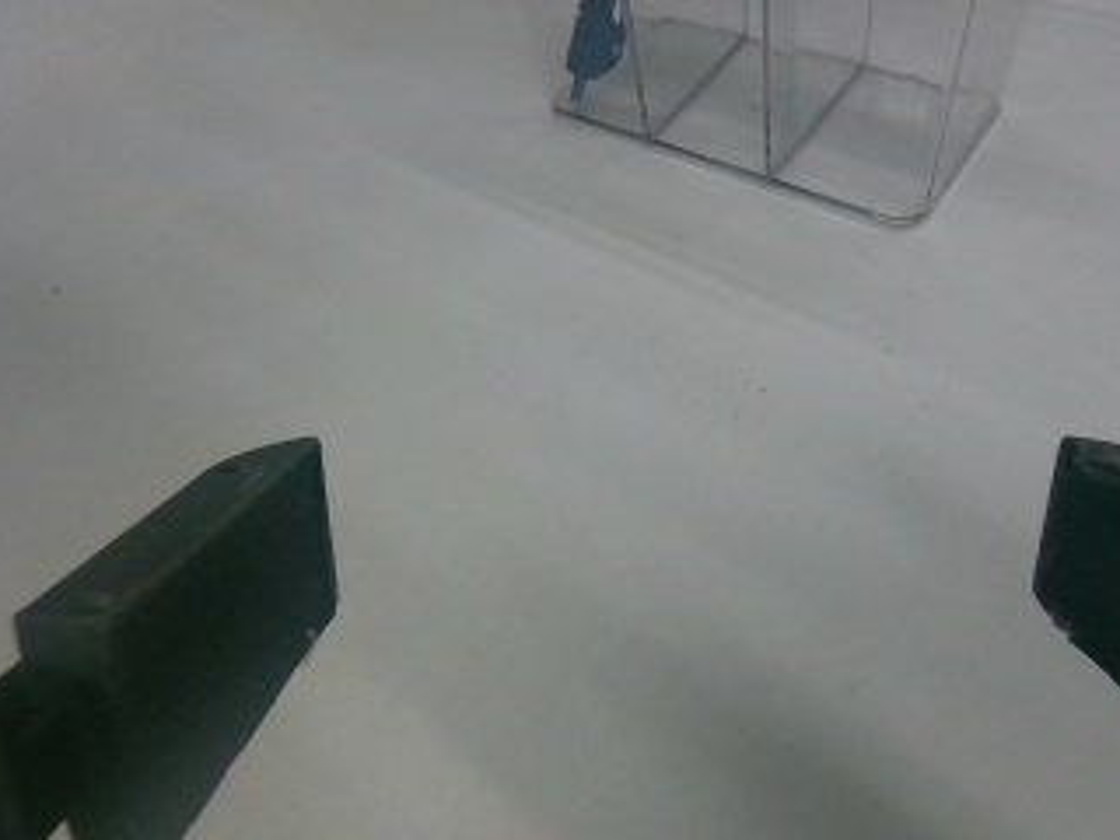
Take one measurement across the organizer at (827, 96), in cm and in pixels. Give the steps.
Actual span ≈ 12.7 cm
Edges: (565, 113), (995, 113)
Span in the image = 995 - 565 = 430 px
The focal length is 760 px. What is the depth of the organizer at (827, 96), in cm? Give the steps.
Distance = focal length * actual span / span in the image = 760 * 12.7 / 430 = 22.4 cm
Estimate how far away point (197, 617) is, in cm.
6.6
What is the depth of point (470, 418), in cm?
18.9
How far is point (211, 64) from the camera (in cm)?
30.4
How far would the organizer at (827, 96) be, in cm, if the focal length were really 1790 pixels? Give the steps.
Distance = focal length * actual span / span in the image = 1790 * 12.7 / 430 = 52.9 cm
